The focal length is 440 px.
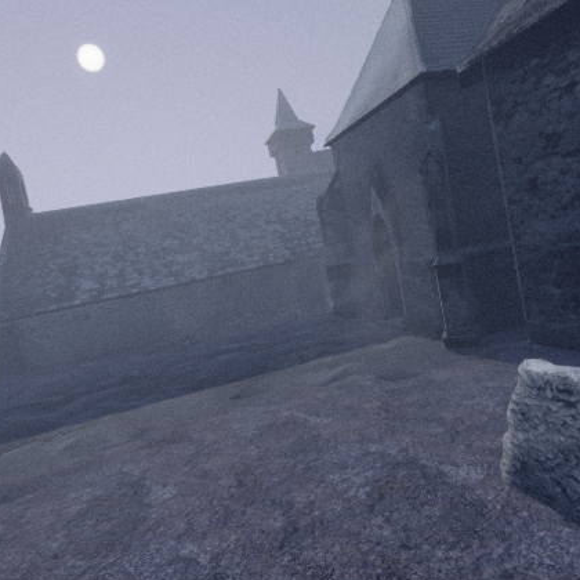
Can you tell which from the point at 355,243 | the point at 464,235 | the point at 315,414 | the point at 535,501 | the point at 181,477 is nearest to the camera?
the point at 535,501

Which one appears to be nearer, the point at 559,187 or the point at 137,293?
the point at 559,187

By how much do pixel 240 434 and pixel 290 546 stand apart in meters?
3.84

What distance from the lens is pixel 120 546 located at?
6.09m

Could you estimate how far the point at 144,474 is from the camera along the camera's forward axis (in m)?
8.14

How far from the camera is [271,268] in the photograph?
26461 mm

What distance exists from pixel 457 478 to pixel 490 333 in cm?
763

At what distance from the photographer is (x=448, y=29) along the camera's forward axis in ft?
46.6

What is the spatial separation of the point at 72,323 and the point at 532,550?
23.5 m

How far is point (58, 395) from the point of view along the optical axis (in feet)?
51.6

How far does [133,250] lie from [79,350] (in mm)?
6586

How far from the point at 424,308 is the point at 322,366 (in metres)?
3.94

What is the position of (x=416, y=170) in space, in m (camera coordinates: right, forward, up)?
(3.85, 13.59, 3.68)

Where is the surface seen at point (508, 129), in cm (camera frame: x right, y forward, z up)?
(520, 1062, 385)

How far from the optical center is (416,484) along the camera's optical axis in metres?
6.30

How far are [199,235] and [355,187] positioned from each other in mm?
13223

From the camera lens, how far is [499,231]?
530 inches

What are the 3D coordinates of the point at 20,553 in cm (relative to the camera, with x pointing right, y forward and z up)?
(-390, 635, -378)

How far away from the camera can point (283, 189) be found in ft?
106

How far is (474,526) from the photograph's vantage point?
525cm

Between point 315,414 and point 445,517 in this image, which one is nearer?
point 445,517

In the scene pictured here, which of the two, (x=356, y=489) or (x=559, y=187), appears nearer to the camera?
(x=356, y=489)

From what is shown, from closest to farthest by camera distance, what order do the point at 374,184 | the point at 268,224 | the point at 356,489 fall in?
the point at 356,489 < the point at 374,184 < the point at 268,224
